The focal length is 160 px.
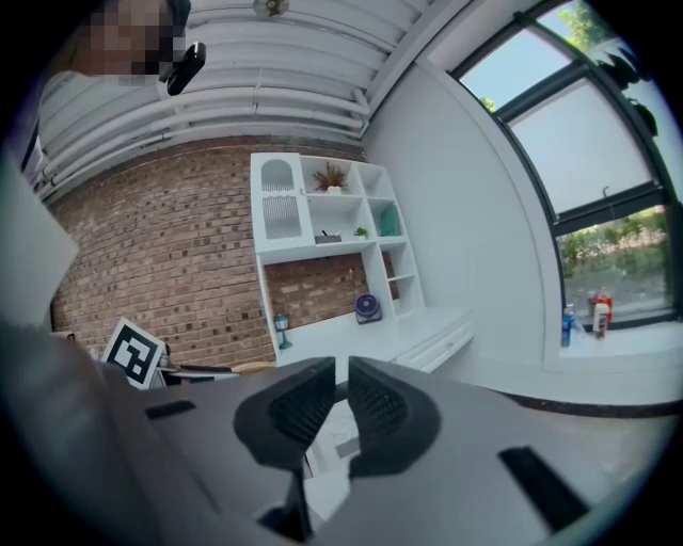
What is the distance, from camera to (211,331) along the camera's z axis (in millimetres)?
800

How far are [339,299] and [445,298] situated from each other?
29.57 inches

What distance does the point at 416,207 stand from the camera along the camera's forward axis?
109.9cm

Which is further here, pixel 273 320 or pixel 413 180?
pixel 413 180

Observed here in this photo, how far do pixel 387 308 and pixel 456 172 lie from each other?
0.991 metres

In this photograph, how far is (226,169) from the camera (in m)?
0.970

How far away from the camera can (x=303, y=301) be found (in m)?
1.064

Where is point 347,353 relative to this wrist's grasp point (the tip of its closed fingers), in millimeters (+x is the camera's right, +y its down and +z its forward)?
(26, 269, 509)

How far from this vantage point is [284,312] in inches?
39.37

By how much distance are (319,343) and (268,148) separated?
1.602 metres

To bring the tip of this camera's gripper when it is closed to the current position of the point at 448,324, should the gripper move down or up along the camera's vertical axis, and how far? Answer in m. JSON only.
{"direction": "down", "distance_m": 0.179}

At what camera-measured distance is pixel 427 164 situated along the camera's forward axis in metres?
0.950

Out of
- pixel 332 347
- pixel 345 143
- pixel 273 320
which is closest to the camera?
pixel 332 347

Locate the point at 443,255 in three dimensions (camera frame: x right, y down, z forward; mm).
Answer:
(681, -128, 983)

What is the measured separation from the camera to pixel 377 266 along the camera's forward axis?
3.383ft

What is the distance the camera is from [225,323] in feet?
2.766

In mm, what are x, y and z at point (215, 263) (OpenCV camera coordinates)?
(-814, -66, 871)

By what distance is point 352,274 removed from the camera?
124.6 centimetres

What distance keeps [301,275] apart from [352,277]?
0.393 m

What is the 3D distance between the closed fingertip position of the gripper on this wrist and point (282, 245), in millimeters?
736

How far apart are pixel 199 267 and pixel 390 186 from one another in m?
1.482

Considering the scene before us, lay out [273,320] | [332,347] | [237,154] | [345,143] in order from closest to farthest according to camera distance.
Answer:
[332,347]
[273,320]
[237,154]
[345,143]

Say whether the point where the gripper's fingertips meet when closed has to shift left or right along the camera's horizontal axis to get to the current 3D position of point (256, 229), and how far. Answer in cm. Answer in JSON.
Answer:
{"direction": "left", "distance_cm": 41.4}

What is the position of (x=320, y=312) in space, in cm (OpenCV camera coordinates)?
(-15.3, 27.0, 109.8)

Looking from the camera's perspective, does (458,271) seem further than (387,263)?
No

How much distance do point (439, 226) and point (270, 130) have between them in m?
1.687

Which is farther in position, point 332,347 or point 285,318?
point 285,318
